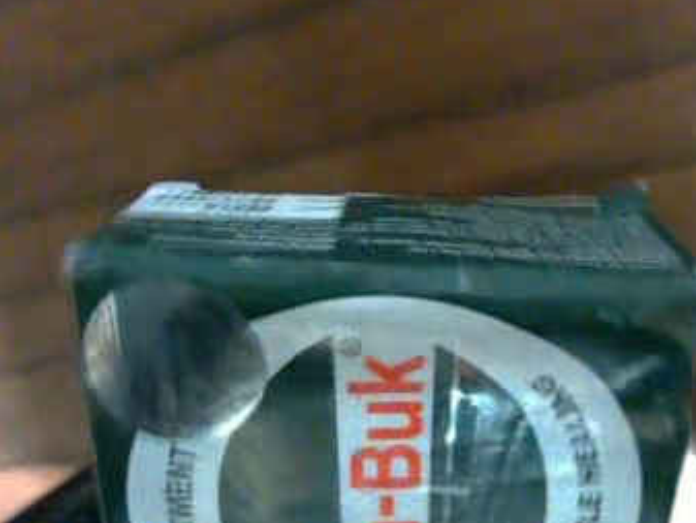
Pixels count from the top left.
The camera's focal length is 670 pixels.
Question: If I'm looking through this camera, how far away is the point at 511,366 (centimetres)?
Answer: around 6.3 cm

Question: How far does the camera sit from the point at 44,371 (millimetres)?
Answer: around 101 mm

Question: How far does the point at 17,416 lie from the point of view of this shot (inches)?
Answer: around 4.1 in

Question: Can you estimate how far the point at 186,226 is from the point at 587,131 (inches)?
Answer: around 1.9 in

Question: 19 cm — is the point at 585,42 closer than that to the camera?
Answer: yes

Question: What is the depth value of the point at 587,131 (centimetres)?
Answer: around 8.1 cm

